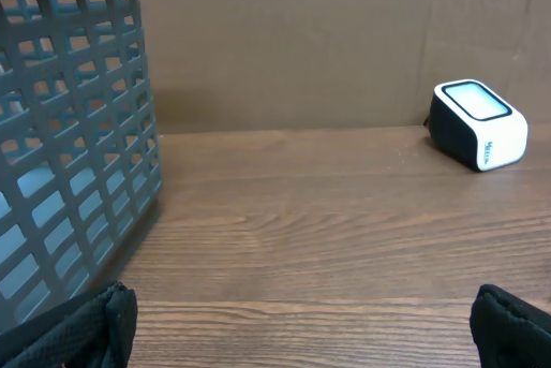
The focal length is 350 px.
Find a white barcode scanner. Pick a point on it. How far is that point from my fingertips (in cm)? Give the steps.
Where the fingertips would meet: at (293, 301), depth ≈ 9.5 cm
White barcode scanner: at (475, 124), depth ≈ 45.0 cm
Forward = object depth − fingertip depth = 45.0 − 9.5 = 35.5 cm
Right of the fingertips ≈ 23.2 cm
Down from the fingertips ≈ -10.3 cm
Distance = √(forward² + right² + down²) = √(35.5² + 23.2² + (-10.3)²) = 43.6 cm
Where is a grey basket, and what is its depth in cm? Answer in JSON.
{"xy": [56, 166], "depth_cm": 22.7}
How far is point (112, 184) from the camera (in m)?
0.299
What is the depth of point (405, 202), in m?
0.418
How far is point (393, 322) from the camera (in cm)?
27.8
